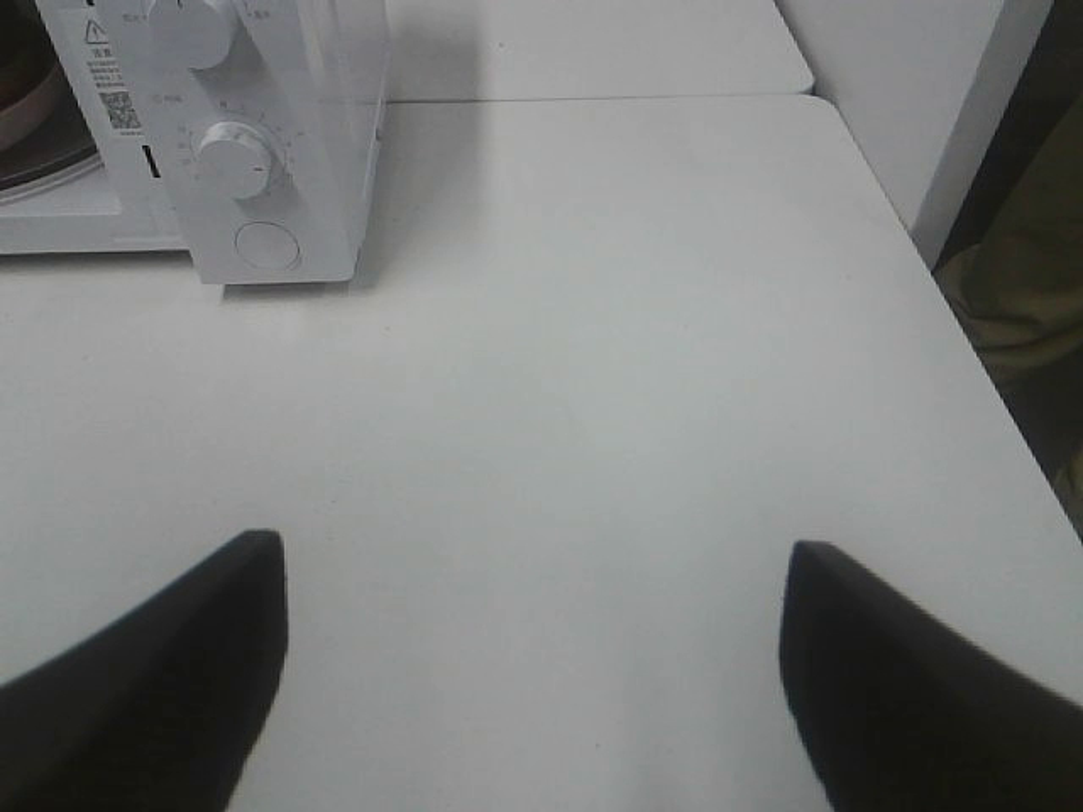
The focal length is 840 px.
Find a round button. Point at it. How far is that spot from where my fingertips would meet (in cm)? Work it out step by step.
Where the fingertips would meet: at (543, 595), depth ≈ 12.0 cm
Round button: at (264, 246), depth ≈ 49.6 cm
Forward = object depth − fingertip depth = 49.6 − 12.0 = 37.6 cm
Right of the fingertips ≈ -16.2 cm
Down from the fingertips ≈ -10.7 cm
Straight-line distance = √(forward² + right² + down²) = √(37.6² + (-16.2)² + (-10.7)²) = 42.3 cm
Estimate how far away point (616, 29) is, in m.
0.77
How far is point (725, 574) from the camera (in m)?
0.40
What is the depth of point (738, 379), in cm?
48.1
